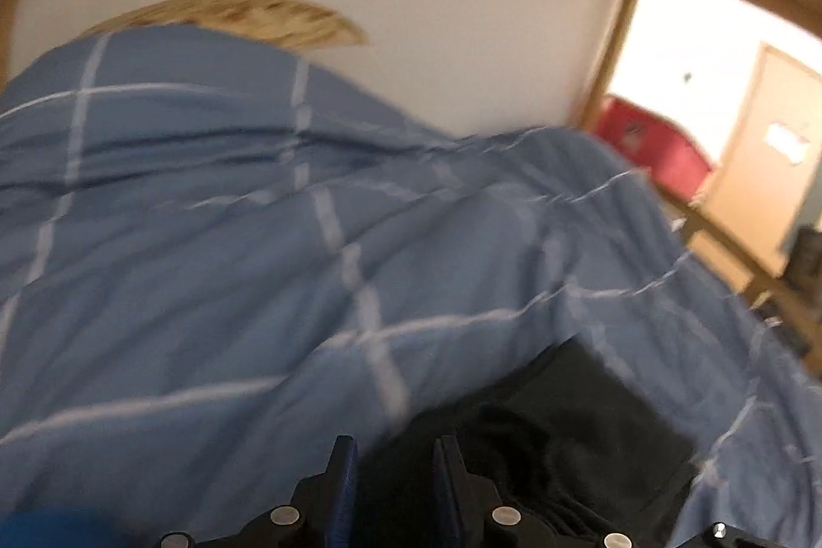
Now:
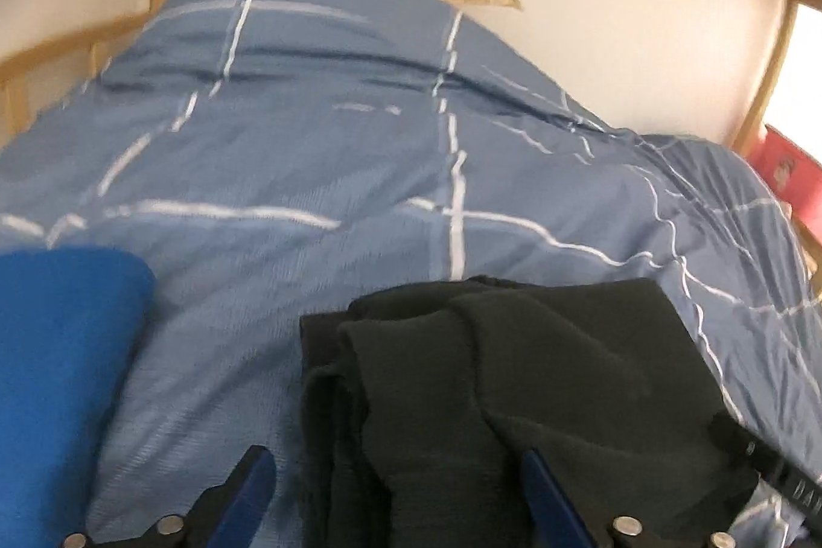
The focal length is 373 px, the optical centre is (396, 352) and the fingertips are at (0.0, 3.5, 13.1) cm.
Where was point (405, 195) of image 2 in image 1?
[320, 331]
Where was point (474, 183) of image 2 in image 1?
[384, 289]
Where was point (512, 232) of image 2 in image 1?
[433, 337]
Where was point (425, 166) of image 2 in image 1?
[324, 282]
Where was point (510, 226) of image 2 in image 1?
[426, 330]
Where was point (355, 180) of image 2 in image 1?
[262, 323]
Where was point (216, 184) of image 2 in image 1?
[118, 363]
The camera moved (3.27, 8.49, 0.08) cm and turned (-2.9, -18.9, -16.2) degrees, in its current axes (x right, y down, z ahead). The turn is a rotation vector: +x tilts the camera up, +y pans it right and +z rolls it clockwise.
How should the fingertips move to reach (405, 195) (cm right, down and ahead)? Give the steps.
Match in image 1: (320, 331)
Lens distortion: too large to triangulate
Estimated depth ≈ 25.7 cm
Right of the camera ≈ 0.6 cm
Down from the camera ≈ -11.5 cm
From the fingertips = (right, down, depth) - fingertips = (0.6, -11.5, 25.7) - (0.0, 3.5, 13.1) = (0.6, -15.0, 12.6) cm
Between the fingers? no
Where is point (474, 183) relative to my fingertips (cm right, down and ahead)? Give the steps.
Match in image 1: (384, 289)
Lens distortion: too large to triangulate
Estimated depth ≈ 27.9 cm
Right of the camera ≈ 6.4 cm
Down from the camera ≈ -13.8 cm
From the fingertips = (right, down, depth) - fingertips = (6.4, -13.8, 27.9) - (0.0, 3.5, 13.1) = (6.4, -17.3, 14.8) cm
Between the fingers? no
